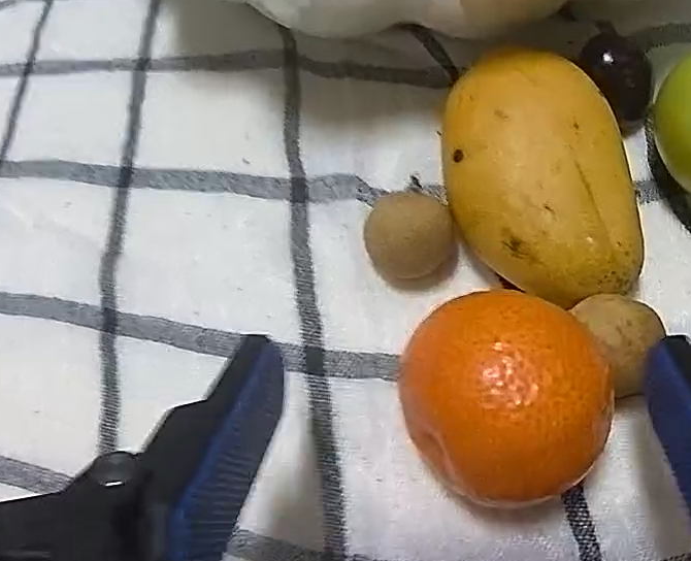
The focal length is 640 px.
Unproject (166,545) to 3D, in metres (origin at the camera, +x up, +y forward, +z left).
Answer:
(-0.034, 0.073, 0.023)

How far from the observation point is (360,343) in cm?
16.2

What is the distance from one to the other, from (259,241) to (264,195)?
1.6 centimetres

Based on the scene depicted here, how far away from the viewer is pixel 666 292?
0.153 m

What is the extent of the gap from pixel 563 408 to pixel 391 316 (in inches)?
2.51

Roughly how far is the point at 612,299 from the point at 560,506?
50 mm

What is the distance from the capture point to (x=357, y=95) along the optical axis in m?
0.203

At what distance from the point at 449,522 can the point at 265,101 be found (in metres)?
0.144

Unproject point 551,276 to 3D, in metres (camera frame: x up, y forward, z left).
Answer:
(0.000, 0.141, -0.047)

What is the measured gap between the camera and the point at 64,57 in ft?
0.784

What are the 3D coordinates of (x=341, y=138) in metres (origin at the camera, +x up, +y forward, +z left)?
(0.044, 0.194, 0.002)

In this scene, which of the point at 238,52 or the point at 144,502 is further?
the point at 238,52

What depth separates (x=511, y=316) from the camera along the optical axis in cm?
11.6

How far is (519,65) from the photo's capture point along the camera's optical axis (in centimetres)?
15.5

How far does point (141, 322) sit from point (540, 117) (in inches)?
4.79

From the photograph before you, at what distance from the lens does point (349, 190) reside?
0.185m

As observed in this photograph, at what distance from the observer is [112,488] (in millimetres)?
79

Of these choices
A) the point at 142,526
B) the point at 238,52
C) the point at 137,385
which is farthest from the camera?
the point at 238,52

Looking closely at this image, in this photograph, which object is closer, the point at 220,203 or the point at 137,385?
the point at 137,385

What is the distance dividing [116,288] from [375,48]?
119 mm

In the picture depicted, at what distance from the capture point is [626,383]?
128mm

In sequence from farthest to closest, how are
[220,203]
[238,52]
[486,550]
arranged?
[238,52] > [220,203] > [486,550]

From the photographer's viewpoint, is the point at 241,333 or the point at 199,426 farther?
the point at 241,333
